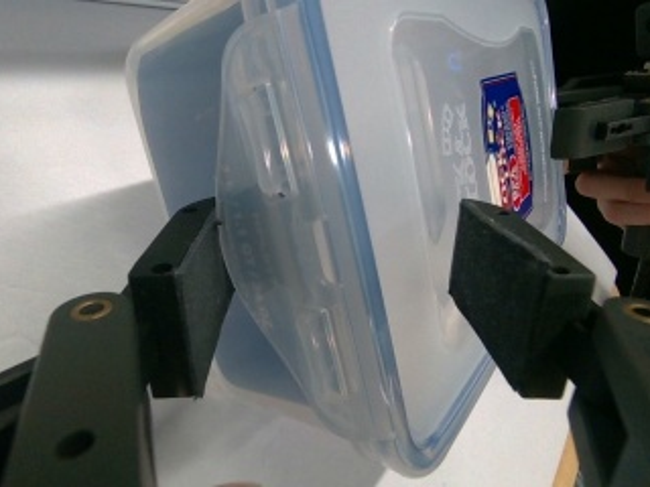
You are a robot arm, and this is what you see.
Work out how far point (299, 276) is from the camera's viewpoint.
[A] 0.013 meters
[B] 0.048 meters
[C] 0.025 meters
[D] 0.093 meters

[D] 0.093 meters

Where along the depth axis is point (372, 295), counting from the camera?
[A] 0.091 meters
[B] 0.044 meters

[A] 0.091 meters

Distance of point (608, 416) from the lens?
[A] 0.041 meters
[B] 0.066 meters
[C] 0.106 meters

[B] 0.066 meters

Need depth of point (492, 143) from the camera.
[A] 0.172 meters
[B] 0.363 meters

[A] 0.172 meters

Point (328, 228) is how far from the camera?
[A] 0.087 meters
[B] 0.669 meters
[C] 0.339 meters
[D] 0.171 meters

[A] 0.087 meters

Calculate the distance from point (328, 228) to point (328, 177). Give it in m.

0.010 meters

